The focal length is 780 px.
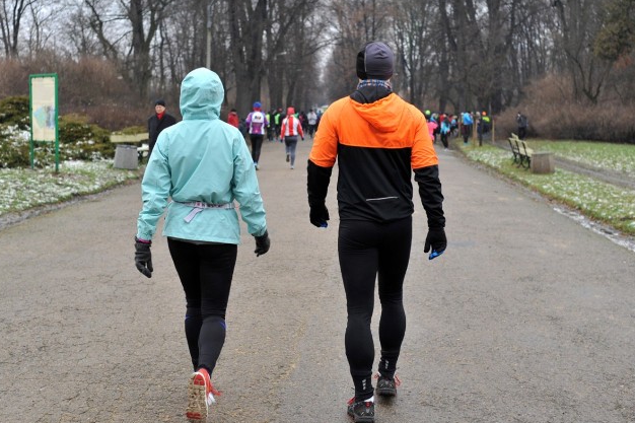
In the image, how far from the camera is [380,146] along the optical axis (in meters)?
3.91

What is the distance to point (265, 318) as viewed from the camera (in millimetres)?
6088

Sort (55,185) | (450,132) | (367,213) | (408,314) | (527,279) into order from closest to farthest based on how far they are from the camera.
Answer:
1. (367,213)
2. (408,314)
3. (527,279)
4. (55,185)
5. (450,132)

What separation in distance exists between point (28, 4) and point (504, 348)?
55.1 meters

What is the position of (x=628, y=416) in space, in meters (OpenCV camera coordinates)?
(1.63, 1.08, 4.15)

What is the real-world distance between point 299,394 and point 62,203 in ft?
35.6

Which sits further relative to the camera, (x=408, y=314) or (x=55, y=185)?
(x=55, y=185)

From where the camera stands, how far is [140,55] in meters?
43.8

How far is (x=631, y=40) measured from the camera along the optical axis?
40026mm

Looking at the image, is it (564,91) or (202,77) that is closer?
(202,77)

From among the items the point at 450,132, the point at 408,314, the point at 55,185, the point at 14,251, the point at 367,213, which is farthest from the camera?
the point at 450,132

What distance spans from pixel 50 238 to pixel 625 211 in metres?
8.80

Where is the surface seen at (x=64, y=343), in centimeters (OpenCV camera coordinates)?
(-173, 90, 536)

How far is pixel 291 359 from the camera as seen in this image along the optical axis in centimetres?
505

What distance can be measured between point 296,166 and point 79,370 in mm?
18849

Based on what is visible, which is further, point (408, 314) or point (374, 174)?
point (408, 314)

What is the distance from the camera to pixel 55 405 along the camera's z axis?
4.21 metres

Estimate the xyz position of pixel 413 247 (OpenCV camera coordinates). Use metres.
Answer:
(1.16, 0.43, 9.53)

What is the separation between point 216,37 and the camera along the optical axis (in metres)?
53.6

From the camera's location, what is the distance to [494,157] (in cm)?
2716

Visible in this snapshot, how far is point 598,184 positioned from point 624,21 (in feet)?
85.0

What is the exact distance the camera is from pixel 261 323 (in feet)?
19.5

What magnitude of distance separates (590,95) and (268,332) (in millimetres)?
38591
